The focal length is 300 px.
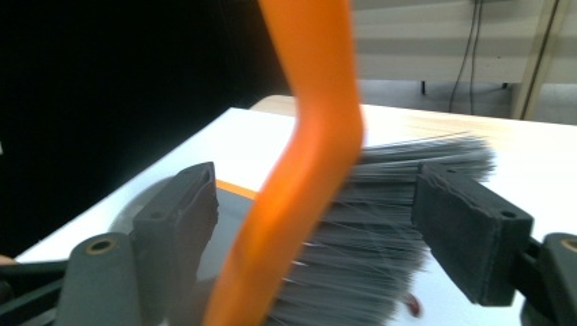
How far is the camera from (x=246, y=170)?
14.83 inches

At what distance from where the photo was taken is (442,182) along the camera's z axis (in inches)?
3.37

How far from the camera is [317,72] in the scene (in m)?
0.088

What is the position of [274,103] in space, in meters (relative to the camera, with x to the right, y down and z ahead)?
(-0.026, -0.110, 0.555)

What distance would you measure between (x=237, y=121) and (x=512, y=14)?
1150mm

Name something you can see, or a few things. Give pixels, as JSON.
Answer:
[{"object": "grey bristles", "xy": [380, 224]}]

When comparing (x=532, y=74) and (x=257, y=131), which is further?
(x=532, y=74)

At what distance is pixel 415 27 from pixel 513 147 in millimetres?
1082

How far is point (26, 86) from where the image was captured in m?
0.554

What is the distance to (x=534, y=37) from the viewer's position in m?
1.067

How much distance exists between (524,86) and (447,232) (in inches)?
57.27

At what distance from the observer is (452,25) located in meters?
1.150

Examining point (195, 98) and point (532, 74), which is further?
point (532, 74)

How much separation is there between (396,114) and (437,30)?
986mm

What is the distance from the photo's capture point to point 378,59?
138.7 cm

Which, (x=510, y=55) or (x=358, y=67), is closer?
(x=510, y=55)

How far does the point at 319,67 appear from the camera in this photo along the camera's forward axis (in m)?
0.087

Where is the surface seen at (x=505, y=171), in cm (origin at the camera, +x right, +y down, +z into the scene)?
(20.9, 0.9, 28.2)
